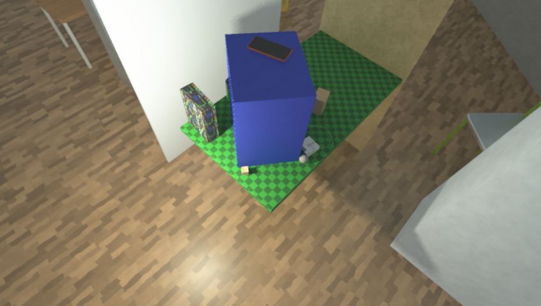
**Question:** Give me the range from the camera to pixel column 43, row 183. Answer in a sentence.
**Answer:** In this image, the depth of pixel column 43, row 183 is roughly 1.97 m.

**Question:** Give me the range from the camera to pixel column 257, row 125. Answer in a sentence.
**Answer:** In this image, the depth of pixel column 257, row 125 is roughly 1.05 m.

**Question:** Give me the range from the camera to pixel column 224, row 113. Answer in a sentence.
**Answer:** In this image, the depth of pixel column 224, row 113 is roughly 1.44 m.

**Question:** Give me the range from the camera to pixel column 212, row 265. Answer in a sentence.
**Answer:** In this image, the depth of pixel column 212, row 265 is roughly 1.77 m.

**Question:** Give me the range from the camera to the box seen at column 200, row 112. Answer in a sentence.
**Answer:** In this image, the depth of the box seen at column 200, row 112 is roughly 1.17 m.

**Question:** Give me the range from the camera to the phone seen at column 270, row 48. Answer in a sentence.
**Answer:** In this image, the depth of the phone seen at column 270, row 48 is roughly 1.06 m.

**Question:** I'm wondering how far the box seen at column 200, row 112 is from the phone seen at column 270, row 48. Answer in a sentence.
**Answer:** Taking depth into account, the phone seen at column 270, row 48 and the box seen at column 200, row 112 are 0.36 m apart.

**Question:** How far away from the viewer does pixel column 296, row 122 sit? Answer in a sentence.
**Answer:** Relative to the camera, pixel column 296, row 122 sits at a depth of 1.07 m.

